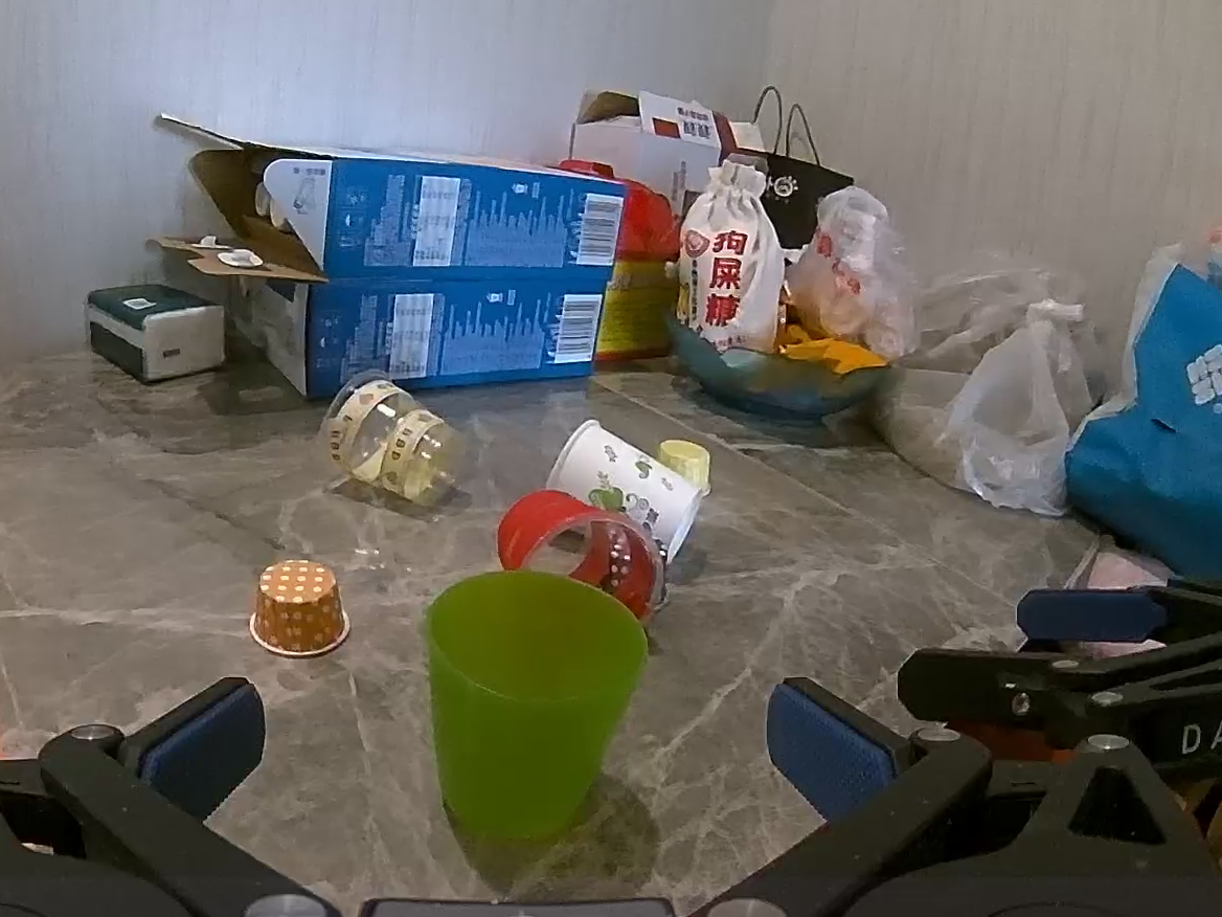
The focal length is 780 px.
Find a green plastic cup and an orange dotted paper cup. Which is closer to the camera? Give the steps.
Green plastic cup: at (534, 658), depth: about 28.8 cm
Orange dotted paper cup: at (295, 616), depth: about 35.3 cm
Comparison: 28.8 < 35.3
Closer to the camera: green plastic cup
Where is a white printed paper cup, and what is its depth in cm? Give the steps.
Position in the image: (597, 469)
Edge pixels: (563, 448), (691, 526)
Apparent size = sqrt((691 - 563)^2 + (526 - 448)^2) = 150 px
Actual size: about 8.8 cm
Distance from the camera = focal length * actual size / apparent size = 780 * 8.8 / 150 = 45.8 cm
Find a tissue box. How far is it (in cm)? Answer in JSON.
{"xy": [161, 332], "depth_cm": 64.3}
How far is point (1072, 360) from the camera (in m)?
0.69
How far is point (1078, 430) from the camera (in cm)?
63.4
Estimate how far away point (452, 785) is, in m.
0.27
